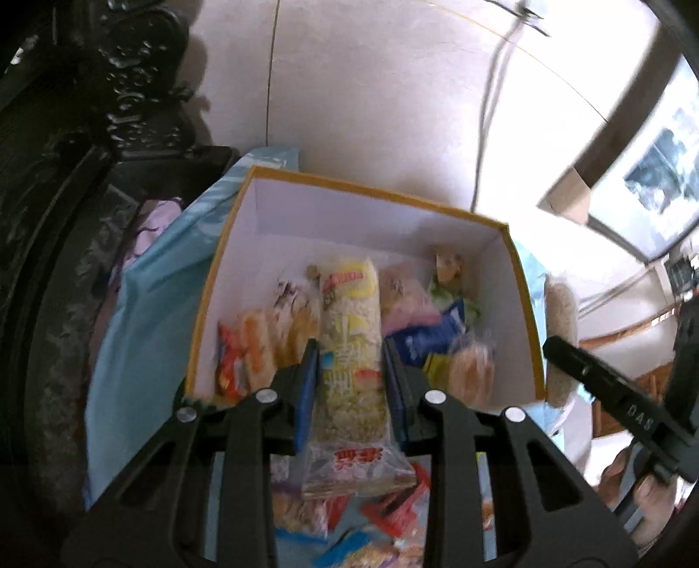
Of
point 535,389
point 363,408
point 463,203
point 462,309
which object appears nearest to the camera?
point 363,408

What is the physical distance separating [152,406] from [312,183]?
306mm

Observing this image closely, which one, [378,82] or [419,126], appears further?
[419,126]

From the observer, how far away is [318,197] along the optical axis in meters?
0.27

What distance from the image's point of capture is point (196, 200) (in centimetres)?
24.9

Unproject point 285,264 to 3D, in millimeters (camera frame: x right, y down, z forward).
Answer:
(-73, -19, 306)

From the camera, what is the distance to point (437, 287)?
12.90 inches

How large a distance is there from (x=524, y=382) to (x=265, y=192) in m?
0.34

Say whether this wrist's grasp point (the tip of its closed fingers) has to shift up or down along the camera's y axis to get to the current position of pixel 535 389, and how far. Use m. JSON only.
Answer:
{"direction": "down", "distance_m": 0.075}

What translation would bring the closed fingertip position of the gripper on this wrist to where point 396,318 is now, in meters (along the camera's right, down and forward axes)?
(0.051, 0.005, 0.153)

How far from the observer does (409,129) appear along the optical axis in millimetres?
267

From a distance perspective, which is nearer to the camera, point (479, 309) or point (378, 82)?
point (378, 82)

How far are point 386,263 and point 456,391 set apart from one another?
0.578 feet

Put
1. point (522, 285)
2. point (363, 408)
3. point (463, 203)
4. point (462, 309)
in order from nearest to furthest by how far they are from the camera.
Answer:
point (363, 408) → point (522, 285) → point (462, 309) → point (463, 203)

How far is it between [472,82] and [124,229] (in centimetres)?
44.4

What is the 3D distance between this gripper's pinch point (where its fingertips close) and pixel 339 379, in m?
0.03

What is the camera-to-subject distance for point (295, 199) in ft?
0.89

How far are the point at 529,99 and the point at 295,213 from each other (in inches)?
12.33

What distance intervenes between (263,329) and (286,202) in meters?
0.14

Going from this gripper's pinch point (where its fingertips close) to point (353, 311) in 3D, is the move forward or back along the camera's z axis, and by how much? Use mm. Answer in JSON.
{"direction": "back", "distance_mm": 20}

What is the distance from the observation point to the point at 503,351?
27.2cm

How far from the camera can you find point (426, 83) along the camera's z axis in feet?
0.71

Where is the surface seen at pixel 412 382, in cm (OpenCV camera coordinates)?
(2.2, 3.5, 8.7)

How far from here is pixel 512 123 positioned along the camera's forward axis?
23.9 cm

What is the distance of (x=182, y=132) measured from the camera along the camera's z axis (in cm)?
22.4

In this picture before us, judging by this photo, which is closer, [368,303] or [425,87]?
[368,303]

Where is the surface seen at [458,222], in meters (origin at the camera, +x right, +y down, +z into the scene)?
(0.128, -0.069, 0.293)
